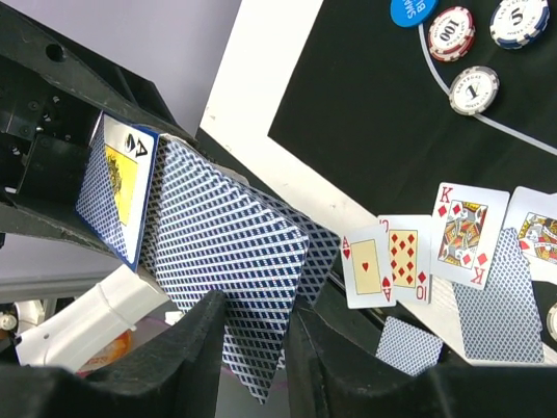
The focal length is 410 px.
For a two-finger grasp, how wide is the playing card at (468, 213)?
Probably around 5.7 centimetres.

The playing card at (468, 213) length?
About 8.7 centimetres, I think.

